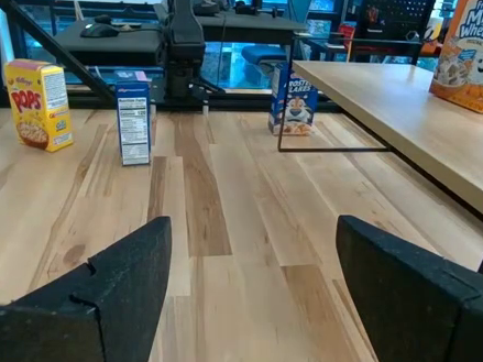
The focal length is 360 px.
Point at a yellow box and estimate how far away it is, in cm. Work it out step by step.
Position in the image: (35, 76)
Edges: (32, 61), (47, 150)
Size in the image = √((47 - 32)² + (150 - 61)²) = 90 px
Real size ≈ 12.9 cm
Distance = focal length × real size / size in the image = 360 × 12.9 / 90 = 51.6 cm
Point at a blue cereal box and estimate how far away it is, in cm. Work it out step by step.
Position in the image: (295, 91)
Edges: (271, 98), (315, 101)
Size in the image = √((315 - 271)² + (101 - 98)²) = 44 px
Real size ≈ 7.8 cm
Distance = focal length × real size / size in the image = 360 × 7.8 / 44 = 63.8 cm
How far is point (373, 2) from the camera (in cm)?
209.8
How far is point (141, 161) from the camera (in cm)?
51.2
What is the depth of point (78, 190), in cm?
44.7
